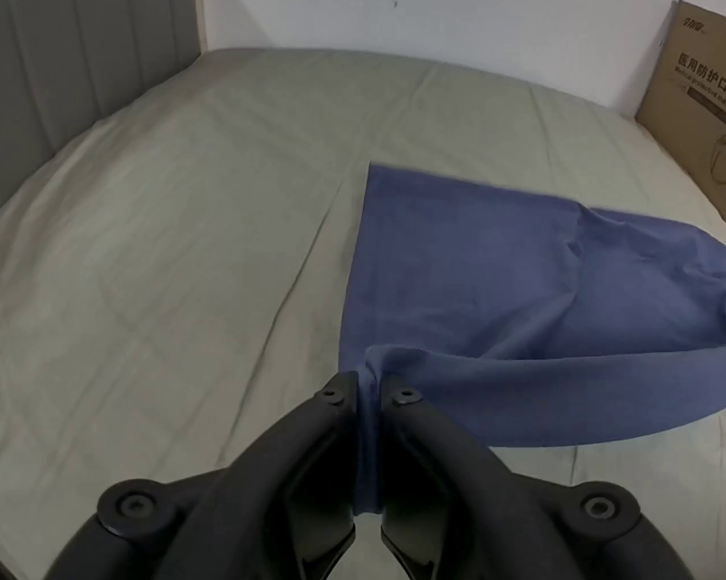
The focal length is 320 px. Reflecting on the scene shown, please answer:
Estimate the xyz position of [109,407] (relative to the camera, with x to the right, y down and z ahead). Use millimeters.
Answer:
(-189, 98, 188)

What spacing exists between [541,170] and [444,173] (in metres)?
0.172

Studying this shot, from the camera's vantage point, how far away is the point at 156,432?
186 mm

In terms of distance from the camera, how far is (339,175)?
366 millimetres

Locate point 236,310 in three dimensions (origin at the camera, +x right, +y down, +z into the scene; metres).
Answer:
(-0.102, 0.019, 0.252)

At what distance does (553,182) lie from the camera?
400 mm

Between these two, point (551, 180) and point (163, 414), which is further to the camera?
point (551, 180)

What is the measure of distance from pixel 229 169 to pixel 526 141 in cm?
48.1

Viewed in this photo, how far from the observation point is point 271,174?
1.179ft

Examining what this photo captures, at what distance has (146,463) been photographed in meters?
0.171

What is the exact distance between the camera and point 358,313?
0.253 meters

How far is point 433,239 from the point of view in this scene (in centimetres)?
28.6

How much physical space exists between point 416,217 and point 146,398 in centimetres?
28.1

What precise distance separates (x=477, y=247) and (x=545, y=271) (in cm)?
6.9

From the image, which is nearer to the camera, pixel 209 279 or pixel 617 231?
pixel 209 279

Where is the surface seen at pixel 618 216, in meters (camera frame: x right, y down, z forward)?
(0.344, -0.085, 0.337)

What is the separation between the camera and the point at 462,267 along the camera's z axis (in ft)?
0.880

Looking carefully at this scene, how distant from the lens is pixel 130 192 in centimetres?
32.6

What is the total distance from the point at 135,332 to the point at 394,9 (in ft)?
3.154

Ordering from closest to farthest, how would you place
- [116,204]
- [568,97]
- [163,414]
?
[163,414] < [116,204] < [568,97]

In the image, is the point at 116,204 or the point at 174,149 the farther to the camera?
the point at 174,149

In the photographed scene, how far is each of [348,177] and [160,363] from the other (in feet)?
0.918

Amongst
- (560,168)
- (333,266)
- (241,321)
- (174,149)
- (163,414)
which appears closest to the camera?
(163,414)
